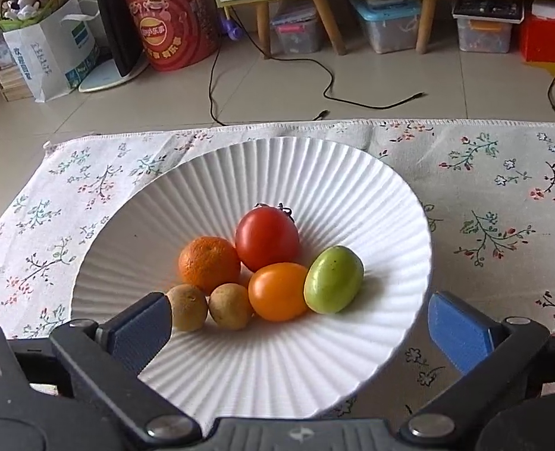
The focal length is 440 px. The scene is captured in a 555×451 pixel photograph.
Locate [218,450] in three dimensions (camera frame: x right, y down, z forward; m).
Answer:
(-0.008, 0.030, 0.053)

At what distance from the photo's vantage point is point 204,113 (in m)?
1.088

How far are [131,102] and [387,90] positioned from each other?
0.748 metres

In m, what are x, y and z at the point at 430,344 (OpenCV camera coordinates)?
(0.081, 0.065, 0.222)

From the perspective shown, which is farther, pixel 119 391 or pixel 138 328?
pixel 138 328

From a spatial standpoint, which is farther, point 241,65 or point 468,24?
point 241,65

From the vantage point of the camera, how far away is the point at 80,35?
1380 mm

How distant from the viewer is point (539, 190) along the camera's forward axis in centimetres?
27.4

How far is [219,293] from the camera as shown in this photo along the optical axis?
0.789 ft

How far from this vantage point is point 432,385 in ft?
0.679

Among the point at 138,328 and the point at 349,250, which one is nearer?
the point at 138,328

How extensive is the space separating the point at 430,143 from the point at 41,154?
1.210 meters

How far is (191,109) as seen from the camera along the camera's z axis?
44.12 inches

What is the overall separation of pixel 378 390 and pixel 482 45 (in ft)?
3.516

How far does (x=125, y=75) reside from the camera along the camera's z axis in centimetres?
130.8

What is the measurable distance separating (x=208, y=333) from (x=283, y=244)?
0.067 metres

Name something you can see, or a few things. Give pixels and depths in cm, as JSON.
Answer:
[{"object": "red tomato", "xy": [267, 237], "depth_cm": 25.1}, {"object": "white ribbed bowl", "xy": [243, 159], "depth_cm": 31.1}, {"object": "orange tomato", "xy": [279, 291], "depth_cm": 23.1}, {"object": "mandarin", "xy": [208, 264], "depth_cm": 25.0}, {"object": "green fruit", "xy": [334, 278], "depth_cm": 21.4}]

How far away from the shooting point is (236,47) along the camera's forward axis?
4.268ft
